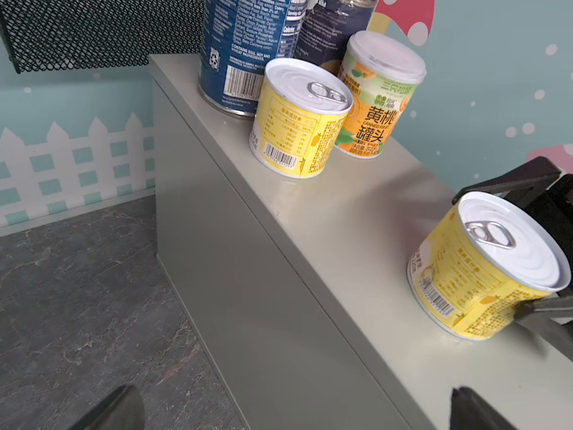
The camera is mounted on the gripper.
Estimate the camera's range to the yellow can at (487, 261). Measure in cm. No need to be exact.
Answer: 18 cm.
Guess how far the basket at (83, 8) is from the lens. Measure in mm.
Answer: 289 mm.
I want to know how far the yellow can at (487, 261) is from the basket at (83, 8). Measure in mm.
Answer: 379 mm.
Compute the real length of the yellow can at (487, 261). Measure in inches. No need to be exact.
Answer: 4 in.
